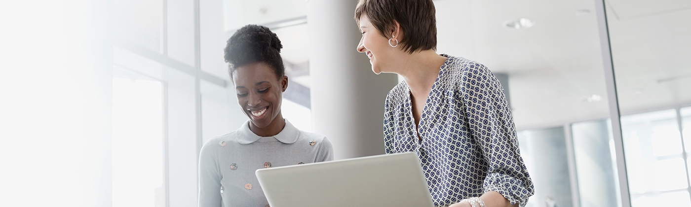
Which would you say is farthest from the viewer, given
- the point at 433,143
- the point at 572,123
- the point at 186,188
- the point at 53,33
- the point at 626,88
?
the point at 572,123

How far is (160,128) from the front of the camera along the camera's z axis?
2250 millimetres

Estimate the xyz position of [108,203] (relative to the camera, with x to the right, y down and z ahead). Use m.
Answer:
(-0.83, 0.35, 1.87)

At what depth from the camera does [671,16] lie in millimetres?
2658

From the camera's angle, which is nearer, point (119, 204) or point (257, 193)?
point (257, 193)

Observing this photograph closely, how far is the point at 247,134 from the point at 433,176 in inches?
23.2

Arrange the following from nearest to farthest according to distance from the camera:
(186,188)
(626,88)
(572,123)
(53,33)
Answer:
(53,33)
(186,188)
(626,88)
(572,123)

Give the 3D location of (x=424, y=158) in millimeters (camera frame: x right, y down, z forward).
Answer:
(211, 148, 1427)

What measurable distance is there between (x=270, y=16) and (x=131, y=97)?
157 cm

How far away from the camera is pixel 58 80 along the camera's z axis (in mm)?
1779

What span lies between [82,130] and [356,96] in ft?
3.86

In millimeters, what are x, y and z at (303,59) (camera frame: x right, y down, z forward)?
(-330, -342, 4191)

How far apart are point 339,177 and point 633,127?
7.49ft

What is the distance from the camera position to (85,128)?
6.01ft

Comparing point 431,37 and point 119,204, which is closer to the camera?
point 431,37

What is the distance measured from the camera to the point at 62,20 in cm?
182

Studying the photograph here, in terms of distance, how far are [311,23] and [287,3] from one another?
85cm

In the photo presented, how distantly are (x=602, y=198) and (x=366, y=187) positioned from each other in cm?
303

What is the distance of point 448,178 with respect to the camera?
1.34 m

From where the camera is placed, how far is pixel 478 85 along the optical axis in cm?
129

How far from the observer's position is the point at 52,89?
176cm

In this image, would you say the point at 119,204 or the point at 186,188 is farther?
the point at 186,188

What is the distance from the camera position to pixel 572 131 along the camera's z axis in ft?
13.9
